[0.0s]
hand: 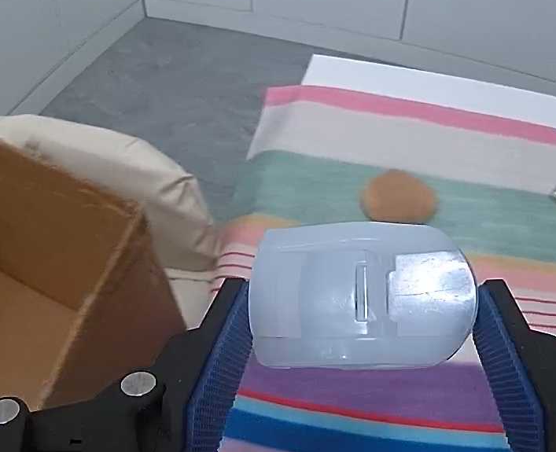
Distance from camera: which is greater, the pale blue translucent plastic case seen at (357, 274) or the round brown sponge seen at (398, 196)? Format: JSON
{"result": "round brown sponge"}
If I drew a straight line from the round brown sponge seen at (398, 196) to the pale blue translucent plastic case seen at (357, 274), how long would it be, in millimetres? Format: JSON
{"result_mm": 328}
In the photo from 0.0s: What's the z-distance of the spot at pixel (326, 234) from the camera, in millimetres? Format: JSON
{"result_mm": 123}
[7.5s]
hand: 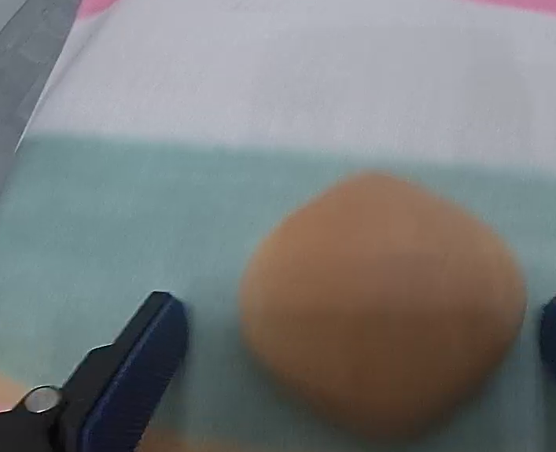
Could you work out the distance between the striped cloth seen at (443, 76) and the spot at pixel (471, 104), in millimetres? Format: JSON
{"result_mm": 15}
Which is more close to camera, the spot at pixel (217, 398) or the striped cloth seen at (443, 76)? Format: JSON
{"result": "spot at pixel (217, 398)"}
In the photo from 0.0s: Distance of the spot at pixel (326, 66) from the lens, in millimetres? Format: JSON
{"result_mm": 573}
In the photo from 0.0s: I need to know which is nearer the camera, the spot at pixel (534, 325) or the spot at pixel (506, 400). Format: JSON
{"result": "spot at pixel (506, 400)"}
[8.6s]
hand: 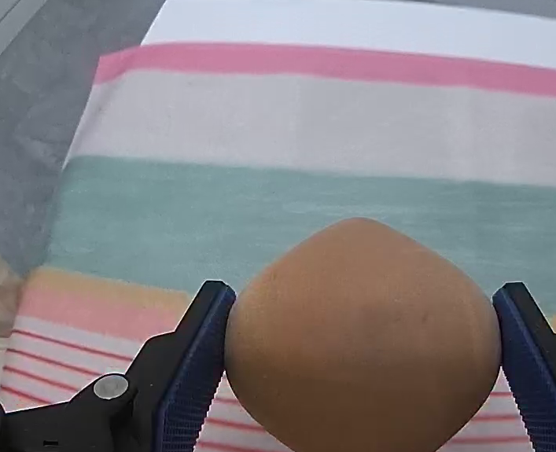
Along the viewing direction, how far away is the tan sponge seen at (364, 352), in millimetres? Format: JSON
{"result_mm": 96}
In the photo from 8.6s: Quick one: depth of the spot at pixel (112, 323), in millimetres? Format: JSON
{"result_mm": 257}
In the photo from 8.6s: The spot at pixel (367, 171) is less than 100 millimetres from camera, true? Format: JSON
{"result": false}
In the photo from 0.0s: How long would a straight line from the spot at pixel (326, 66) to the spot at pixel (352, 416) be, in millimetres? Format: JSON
{"result_mm": 417}
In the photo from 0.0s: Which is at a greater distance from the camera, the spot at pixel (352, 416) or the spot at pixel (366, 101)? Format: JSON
{"result": "spot at pixel (366, 101)"}
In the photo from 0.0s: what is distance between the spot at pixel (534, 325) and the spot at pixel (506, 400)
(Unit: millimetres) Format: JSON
{"result_mm": 322}
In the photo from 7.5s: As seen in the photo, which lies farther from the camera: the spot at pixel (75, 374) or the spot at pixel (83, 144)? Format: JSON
{"result": "spot at pixel (83, 144)"}
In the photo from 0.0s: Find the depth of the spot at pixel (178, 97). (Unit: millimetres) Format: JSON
{"result_mm": 1271}
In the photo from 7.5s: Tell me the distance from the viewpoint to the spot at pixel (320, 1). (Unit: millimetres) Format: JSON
{"result_mm": 174}
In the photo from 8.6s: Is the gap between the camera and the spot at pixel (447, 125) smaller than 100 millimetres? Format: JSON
{"result": false}
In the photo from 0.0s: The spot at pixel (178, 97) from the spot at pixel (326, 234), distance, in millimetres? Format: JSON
{"result_mm": 1235}
